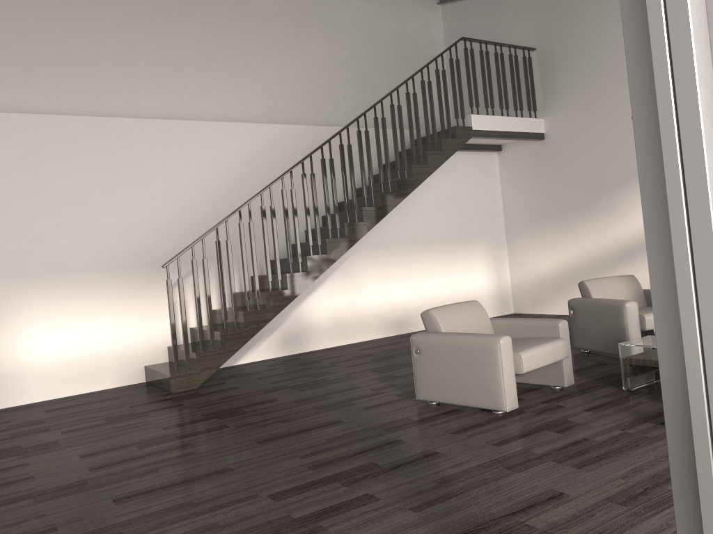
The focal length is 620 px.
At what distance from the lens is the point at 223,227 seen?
7.56 meters

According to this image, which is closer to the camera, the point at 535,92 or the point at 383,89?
the point at 535,92

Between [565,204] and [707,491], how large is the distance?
8558 mm

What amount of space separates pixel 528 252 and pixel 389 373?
15.2 ft

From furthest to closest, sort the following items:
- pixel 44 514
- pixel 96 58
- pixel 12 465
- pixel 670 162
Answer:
pixel 96 58 → pixel 12 465 → pixel 44 514 → pixel 670 162

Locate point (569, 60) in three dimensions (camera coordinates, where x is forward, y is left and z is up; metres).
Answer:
(8.95, -3.09, 2.66)

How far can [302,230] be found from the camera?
8147mm

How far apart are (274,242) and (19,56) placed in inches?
152

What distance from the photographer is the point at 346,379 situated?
594 centimetres

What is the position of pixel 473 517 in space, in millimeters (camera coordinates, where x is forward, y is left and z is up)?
(2663, -506, -1186)

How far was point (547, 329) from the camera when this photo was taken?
477 cm

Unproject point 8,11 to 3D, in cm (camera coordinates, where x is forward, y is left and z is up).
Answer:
(735, 414, 276)

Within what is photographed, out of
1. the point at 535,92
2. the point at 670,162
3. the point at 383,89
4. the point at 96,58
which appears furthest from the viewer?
the point at 383,89

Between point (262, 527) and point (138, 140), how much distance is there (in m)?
5.38

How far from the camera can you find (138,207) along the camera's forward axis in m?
7.02

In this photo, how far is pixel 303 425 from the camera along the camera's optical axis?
4443 millimetres

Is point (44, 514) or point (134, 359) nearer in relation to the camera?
point (44, 514)

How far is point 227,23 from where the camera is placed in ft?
29.1

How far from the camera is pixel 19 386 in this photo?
6.26 meters

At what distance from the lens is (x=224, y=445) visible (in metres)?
4.12

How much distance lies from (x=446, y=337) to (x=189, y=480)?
201cm

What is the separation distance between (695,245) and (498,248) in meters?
9.22

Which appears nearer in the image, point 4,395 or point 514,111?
point 4,395
